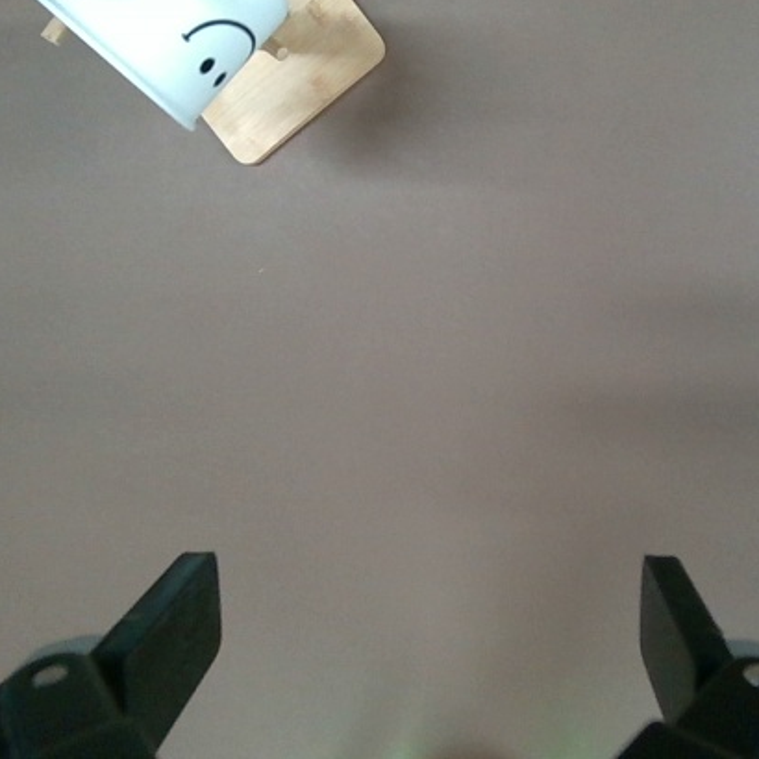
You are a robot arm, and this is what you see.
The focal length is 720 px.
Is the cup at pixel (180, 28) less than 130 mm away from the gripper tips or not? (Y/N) N
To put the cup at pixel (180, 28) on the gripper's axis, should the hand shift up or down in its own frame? up
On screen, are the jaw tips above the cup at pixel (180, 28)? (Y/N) N
